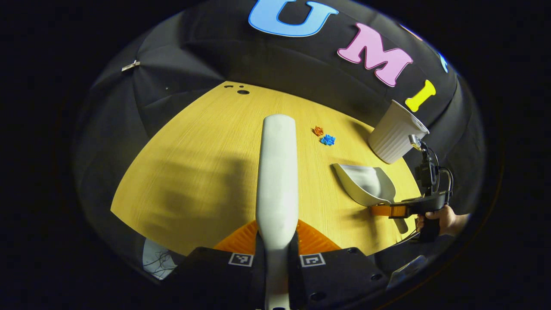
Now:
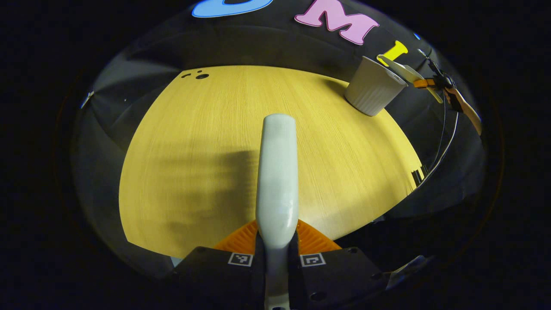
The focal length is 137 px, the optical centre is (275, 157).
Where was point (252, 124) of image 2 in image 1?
hidden
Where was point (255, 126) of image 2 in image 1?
hidden
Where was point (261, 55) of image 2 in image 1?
[302, 88]
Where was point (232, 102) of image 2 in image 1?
hidden
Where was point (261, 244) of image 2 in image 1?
on the gripper
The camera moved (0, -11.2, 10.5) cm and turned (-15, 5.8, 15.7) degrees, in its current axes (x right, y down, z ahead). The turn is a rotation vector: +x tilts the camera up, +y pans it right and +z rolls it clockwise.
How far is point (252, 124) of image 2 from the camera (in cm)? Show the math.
Match in image 1: hidden, so can't triangulate
Estimated depth ≈ 30.8 cm
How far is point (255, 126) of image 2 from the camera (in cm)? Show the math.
Match in image 1: hidden, so can't triangulate
Estimated depth ≈ 30.6 cm
